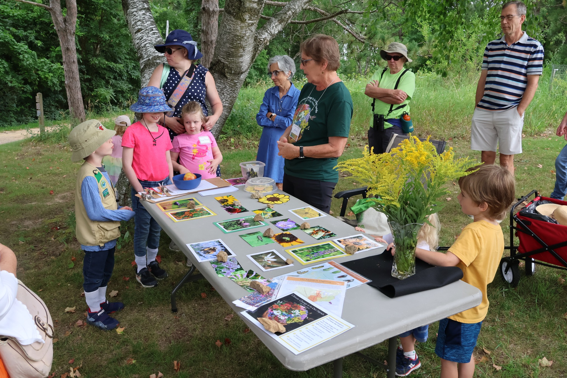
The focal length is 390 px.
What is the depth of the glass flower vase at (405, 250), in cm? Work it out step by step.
Endpoints: (406, 224), (401, 279)
Actual size ≈ 23.8 cm
Size in the image = √((406 − 401)² + (279 − 224)²) = 55 px
Depth = focal length × actual size ÷ size in the image = 390 × 23.8 ÷ 55 = 168.8 cm
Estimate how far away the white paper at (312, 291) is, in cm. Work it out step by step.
Endpoints: (281, 281), (344, 300)
Actual size ≈ 27.5 cm
Size in the image = √((344 − 281)² + (300 − 281)²) = 66 px
Depth = focal length × actual size ÷ size in the image = 390 × 27.5 ÷ 66 = 162.5 cm
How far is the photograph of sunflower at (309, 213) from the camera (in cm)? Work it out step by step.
Endpoints: (288, 210), (325, 215)
Actual size ≈ 24.2 cm
Size in the image = √((325 − 288)² + (215 − 210)²) = 37 px
Depth = focal length × actual size ÷ size in the image = 390 × 24.2 ÷ 37 = 255.1 cm
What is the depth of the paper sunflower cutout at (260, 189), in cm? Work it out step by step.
Endpoints: (244, 189), (273, 189)
Actual size ≈ 22.3 cm
Size in the image = 273 − 244 = 29 px
Depth = focal length × actual size ÷ size in the image = 390 × 22.3 ÷ 29 = 299.9 cm
